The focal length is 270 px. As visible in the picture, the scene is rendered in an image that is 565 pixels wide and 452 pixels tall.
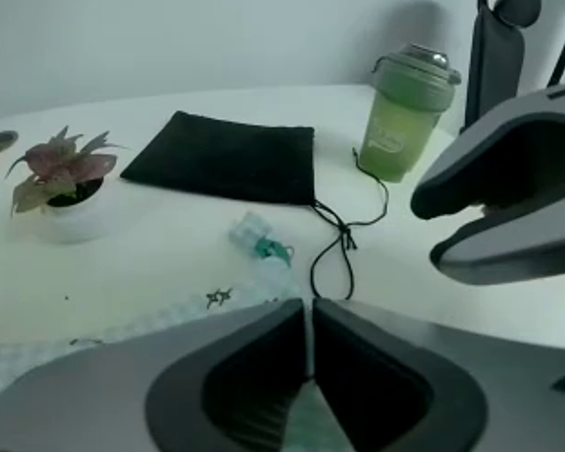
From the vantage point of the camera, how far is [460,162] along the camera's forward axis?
121 millimetres

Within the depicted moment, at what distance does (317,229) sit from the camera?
0.25 m

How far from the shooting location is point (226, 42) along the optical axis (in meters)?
0.43

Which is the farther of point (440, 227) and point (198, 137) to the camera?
point (198, 137)

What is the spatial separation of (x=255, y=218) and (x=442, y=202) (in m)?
0.16

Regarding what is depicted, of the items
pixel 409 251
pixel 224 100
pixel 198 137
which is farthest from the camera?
pixel 224 100

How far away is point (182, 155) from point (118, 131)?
0.387 ft

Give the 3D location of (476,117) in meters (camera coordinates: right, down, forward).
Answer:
(0.378, -0.198, 0.425)

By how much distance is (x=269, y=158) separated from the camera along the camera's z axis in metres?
0.30

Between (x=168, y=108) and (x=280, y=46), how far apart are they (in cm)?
27.2

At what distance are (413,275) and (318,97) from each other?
39.4cm

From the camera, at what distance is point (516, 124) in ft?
0.34

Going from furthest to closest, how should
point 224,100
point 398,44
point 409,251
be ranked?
point 398,44
point 224,100
point 409,251

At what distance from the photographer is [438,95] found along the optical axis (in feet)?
0.73

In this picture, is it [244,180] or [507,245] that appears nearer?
[507,245]

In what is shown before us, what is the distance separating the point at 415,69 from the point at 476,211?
18.5cm

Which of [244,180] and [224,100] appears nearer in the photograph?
[244,180]

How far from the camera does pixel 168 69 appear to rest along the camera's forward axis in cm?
42.4

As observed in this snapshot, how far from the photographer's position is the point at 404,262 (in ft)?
0.75

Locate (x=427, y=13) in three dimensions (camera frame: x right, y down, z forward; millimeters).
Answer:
(405, -580, 551)

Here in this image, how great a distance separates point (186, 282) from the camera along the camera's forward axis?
0.20 metres

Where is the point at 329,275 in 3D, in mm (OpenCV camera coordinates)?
(36, 39, 214)

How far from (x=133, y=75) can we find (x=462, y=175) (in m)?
0.51
